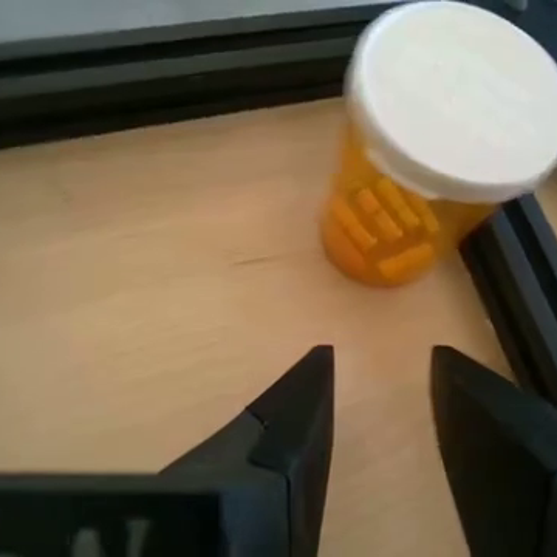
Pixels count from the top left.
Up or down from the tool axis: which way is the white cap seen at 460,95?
up

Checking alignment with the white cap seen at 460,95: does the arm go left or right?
right

